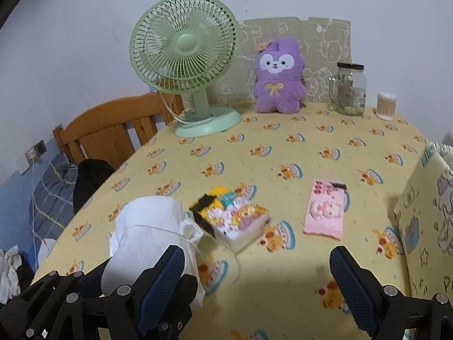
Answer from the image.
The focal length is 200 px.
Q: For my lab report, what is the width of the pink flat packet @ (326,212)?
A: 0.039 m
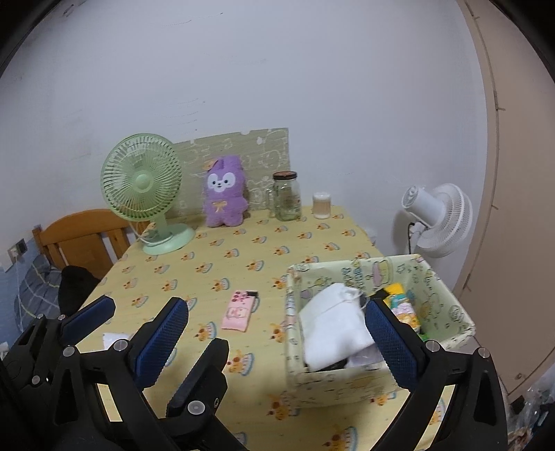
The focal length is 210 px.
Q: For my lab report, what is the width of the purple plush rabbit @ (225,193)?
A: 0.125 m
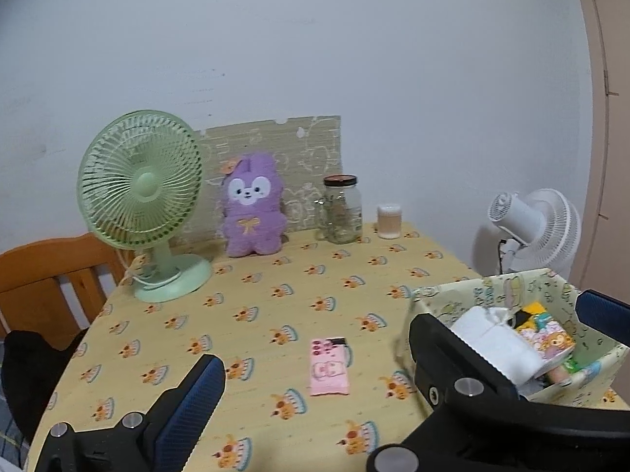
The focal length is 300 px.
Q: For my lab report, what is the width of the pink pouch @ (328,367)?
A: 0.042 m
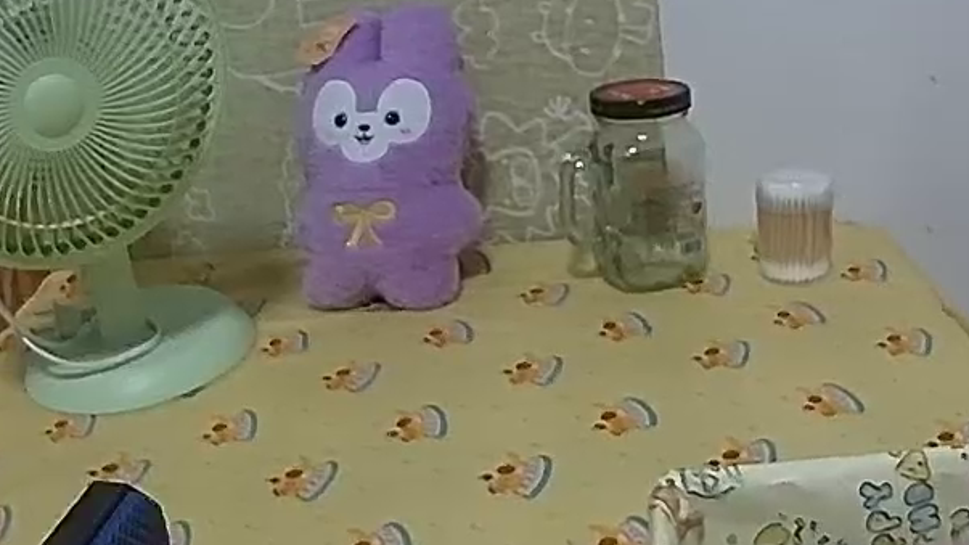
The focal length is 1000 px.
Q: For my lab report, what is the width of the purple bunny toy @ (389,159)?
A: 0.128 m
